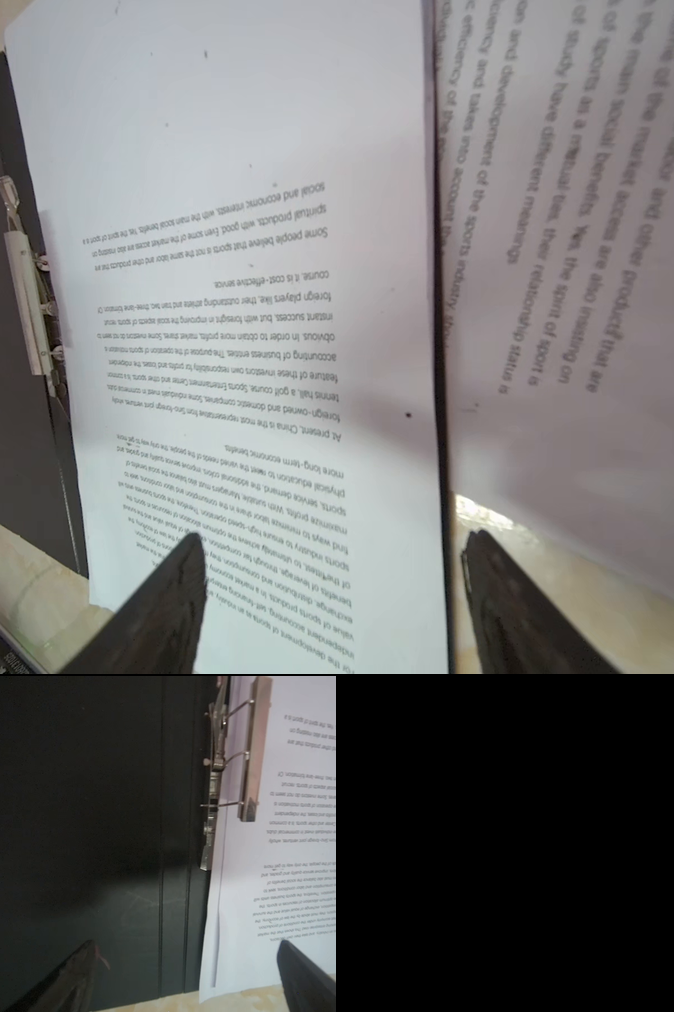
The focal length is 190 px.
(1) Where is the metal clip seen at (250, 751) left-right relative to the gripper fingers, and how far? Use meters.
Solution: 0.036 right
(2) Forward gap along the approach axis between gripper tips and the metal clip seen at (250, 751)? Use meters. Just the number.
Solution: 0.050
(3) Is it an upward or downward move in the gripper's image to point at the metal clip seen at (250, 751)?
Solution: up
